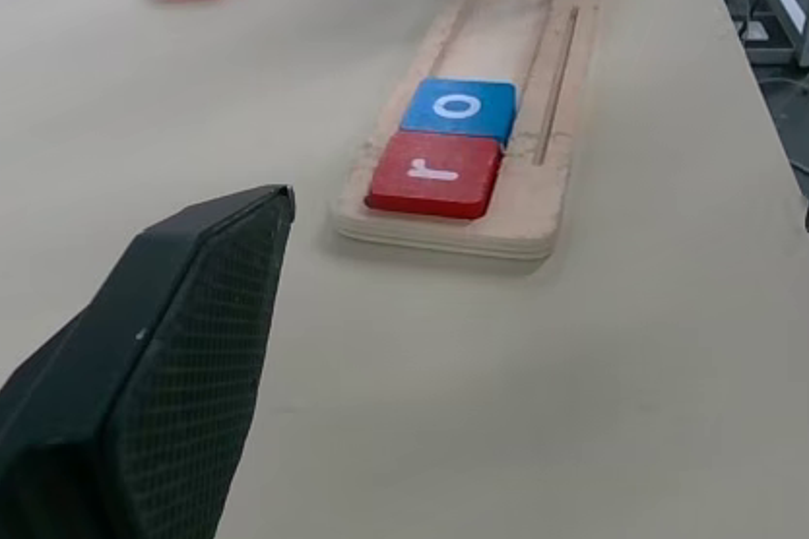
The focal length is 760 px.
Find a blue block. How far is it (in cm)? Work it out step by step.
Pixel: (451, 107)
Opposite edges: (413, 101), (515, 115)
Size in pixels = √((515 − 413)² + (115 − 101)²) = 103 px
Physical size ≈ 3.1 cm
Depth = focal length × physical size / size in pixels = 760 × 3.1 / 103 = 22.9 cm
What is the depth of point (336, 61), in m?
0.272
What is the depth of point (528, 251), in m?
0.183
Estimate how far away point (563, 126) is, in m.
0.220
